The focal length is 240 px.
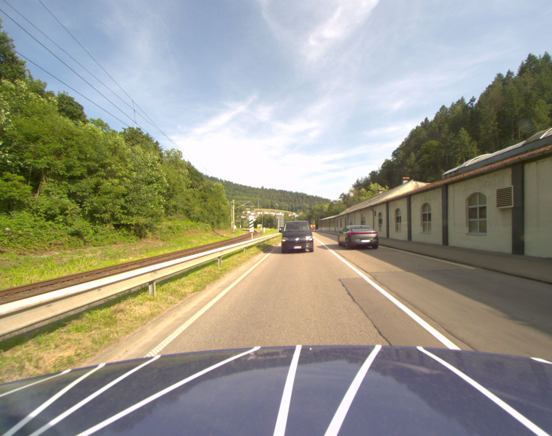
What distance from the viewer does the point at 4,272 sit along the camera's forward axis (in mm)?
11945

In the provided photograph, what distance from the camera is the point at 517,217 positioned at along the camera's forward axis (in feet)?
28.7

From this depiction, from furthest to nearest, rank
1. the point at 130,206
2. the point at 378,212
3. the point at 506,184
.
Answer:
1. the point at 378,212
2. the point at 130,206
3. the point at 506,184

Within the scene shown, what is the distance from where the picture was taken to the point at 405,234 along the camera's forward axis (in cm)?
1940

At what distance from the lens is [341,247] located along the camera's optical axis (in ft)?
57.9

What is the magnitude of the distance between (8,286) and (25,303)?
20.8 feet

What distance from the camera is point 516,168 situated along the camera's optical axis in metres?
8.78

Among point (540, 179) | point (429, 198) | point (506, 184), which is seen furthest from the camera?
point (429, 198)

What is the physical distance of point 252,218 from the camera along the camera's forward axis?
23.9m

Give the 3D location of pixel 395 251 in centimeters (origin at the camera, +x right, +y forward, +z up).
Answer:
(724, 1343, -206)

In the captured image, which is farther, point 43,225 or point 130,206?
point 130,206

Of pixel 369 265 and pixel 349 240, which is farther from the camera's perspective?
pixel 349 240

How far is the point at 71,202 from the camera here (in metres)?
19.8

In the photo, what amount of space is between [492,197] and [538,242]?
117 inches

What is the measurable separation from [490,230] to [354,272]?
25.8ft

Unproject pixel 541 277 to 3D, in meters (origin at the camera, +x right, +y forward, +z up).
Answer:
(7.53, 5.85, -1.68)

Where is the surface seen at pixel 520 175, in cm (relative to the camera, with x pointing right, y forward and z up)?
(1000, 869, 175)

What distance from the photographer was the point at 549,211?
25.0ft

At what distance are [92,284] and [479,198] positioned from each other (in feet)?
54.3

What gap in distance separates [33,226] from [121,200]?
761 cm

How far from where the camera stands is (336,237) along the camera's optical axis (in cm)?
3130

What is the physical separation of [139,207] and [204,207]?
33.2 meters

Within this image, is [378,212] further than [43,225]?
Yes
